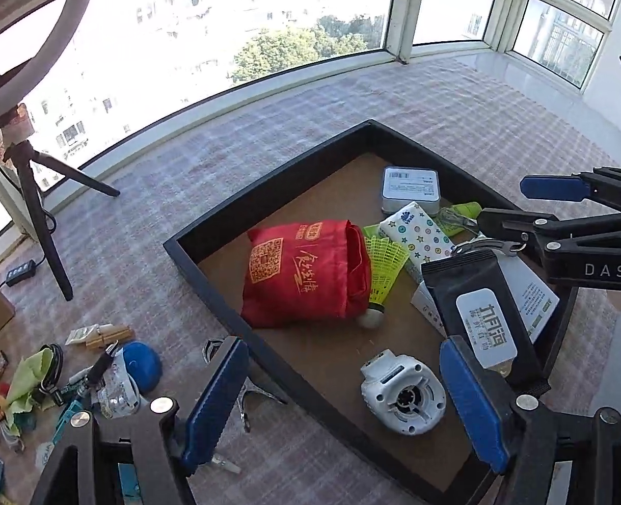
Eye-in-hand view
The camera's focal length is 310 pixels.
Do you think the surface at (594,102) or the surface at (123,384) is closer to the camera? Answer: The surface at (123,384) is closest.
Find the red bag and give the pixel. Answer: (301,273)
